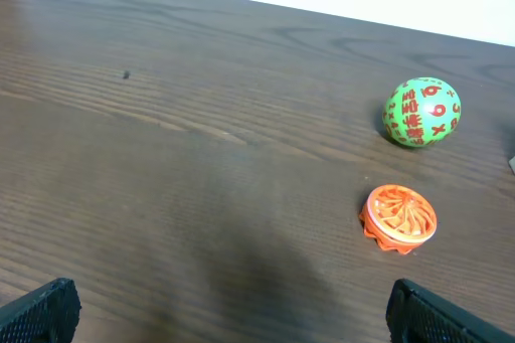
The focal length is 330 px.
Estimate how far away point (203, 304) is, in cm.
21.3
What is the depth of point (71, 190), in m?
0.262
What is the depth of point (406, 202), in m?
0.251
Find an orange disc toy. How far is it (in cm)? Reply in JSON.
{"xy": [398, 217], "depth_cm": 24.2}
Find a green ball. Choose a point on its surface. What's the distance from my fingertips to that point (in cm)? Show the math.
Where the fingertips would meet: at (224, 297), depth ≈ 9.5 cm
Green ball: at (420, 115), depth ≈ 29.1 cm
Ahead = object depth - fingertip depth = 29.1 - 9.5 = 19.6 cm
Right of the fingertips ≈ 17.4 cm
Down from the fingertips ≈ -9.4 cm
Straight-line distance = √(ahead² + right² + down²) = √(19.6² + 17.4² + (-9.4)²) = 27.8 cm
